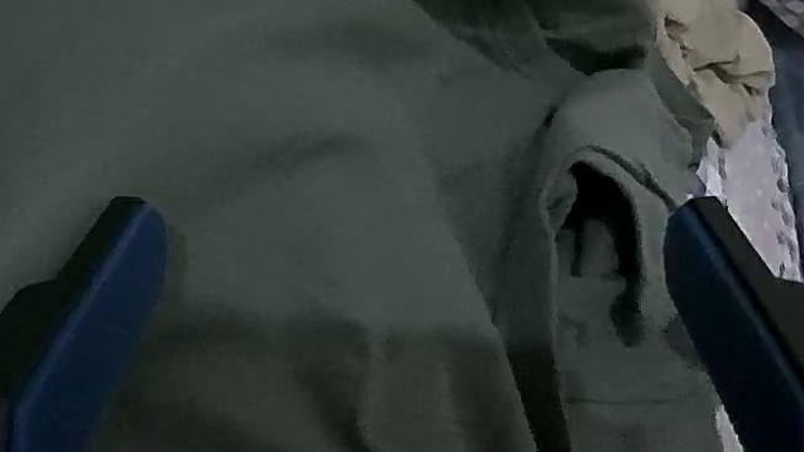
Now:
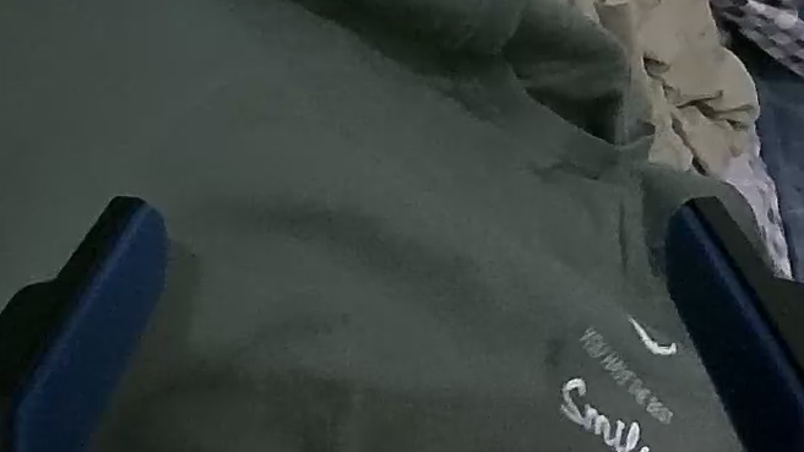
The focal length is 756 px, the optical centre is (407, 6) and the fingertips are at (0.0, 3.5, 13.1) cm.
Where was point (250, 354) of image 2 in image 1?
[261, 300]
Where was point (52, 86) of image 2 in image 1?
[58, 21]
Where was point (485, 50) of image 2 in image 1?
out of view
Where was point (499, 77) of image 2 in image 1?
[521, 26]
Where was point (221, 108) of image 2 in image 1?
[235, 46]
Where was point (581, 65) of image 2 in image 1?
[606, 17]
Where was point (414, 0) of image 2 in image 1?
out of view
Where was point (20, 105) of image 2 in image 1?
[25, 41]
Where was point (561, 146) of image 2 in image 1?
[582, 99]
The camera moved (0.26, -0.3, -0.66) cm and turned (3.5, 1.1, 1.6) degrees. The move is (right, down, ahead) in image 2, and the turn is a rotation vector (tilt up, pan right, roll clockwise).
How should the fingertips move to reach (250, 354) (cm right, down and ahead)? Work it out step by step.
In image 1: (261, 300)
Lens distortion: too large to triangulate
Depth by eye ≈ 14.3 cm
Right of the camera ≈ -3.3 cm
Down from the camera ≈ 7.2 cm
From the fingertips = (right, down, depth) - fingertips = (-3.3, 7.2, 14.3) - (0.0, 3.5, 13.1) = (-3.3, 3.7, 1.2) cm
Would closing now pinch that exact spot? no
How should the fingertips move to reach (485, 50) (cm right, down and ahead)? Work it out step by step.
In image 1: out of view, so can't triangulate
Depth by eye ≈ 26.6 cm
Right of the camera = (x - centre x) * depth / focal length = (485 - 407) * 26.6 / 756 = 2.7 cm
Down from the camera = (y - centre y) * depth / focal length = (50 - 6) * 26.6 / 756 = 1.5 cm
From the fingertips = (right, down, depth) - fingertips = (2.7, 1.5, 26.6) - (0.0, 3.5, 13.1) = (2.7, -2.0, 13.5) cm
Would closing now pinch that exact spot? no
